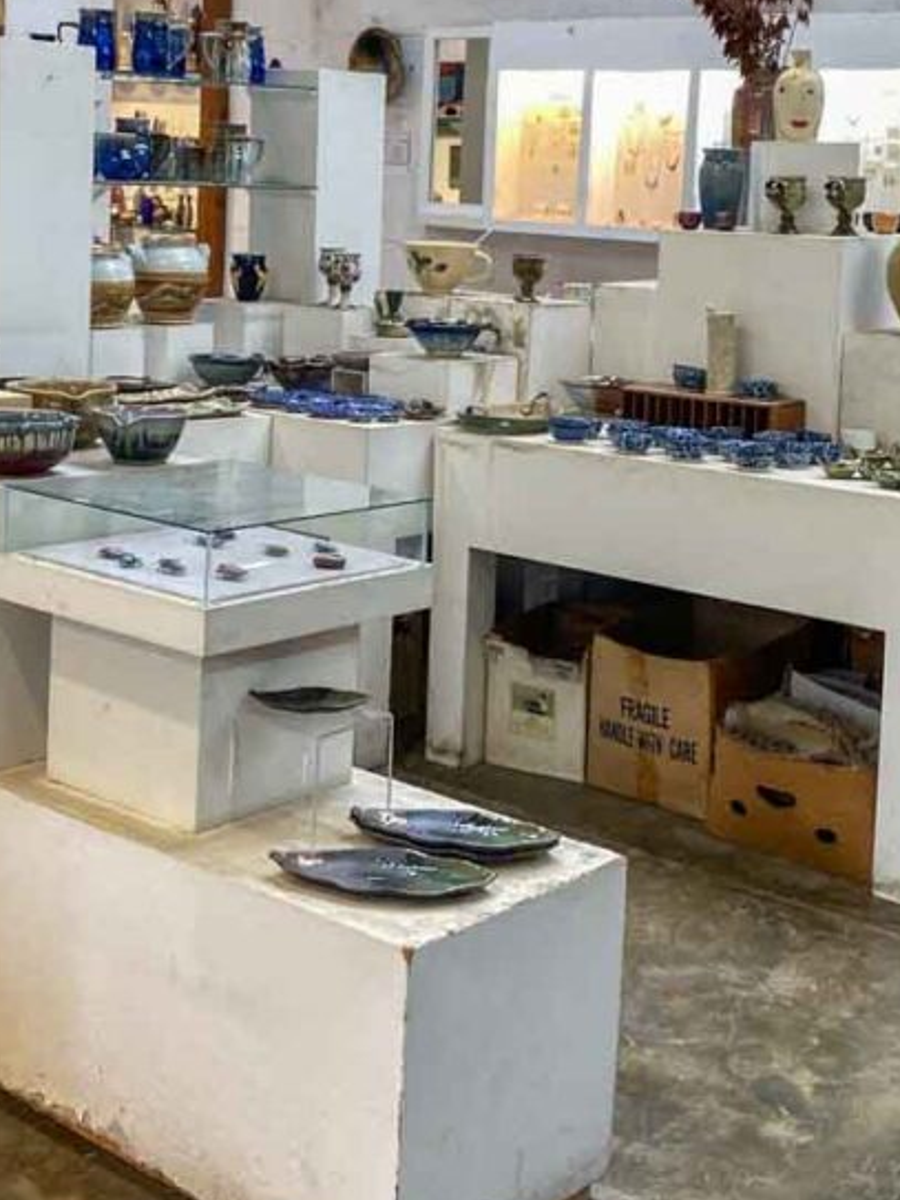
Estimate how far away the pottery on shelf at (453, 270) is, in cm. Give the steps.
Opposite edges: (407, 263), (490, 263)
Real size ≈ 24.3 cm
Size in pixels = 490 - 407 = 83 px
Focal length ≈ 1850 px
Depth = focal length · real size / size in pixels = 1850 · 24.3 / 83 = 541.6 cm
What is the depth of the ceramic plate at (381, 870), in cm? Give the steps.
Opposite edges: (273, 863), (491, 882)
Real size ≈ 28.2 cm
Size in pixels = √((491 - 273)² + (882 - 863)²) = 219 px
Depth = focal length · real size / size in pixels = 1850 · 28.2 / 219 = 238.2 cm
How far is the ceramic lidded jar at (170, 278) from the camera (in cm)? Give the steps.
Opposite edges: (170, 232), (170, 323)
Real size ≈ 24.8 cm
Size in pixels = 323 - 232 = 91 px
Depth = focal length · real size / size in pixels = 1850 · 24.8 / 91 = 504.2 cm
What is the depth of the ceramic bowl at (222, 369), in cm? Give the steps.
Opposite edges: (190, 367), (264, 367)
Real size ≈ 19.9 cm
Size in pixels = 264 - 190 = 74 px
Depth = focal length · real size / size in pixels = 1850 · 19.9 / 74 = 497.5 cm
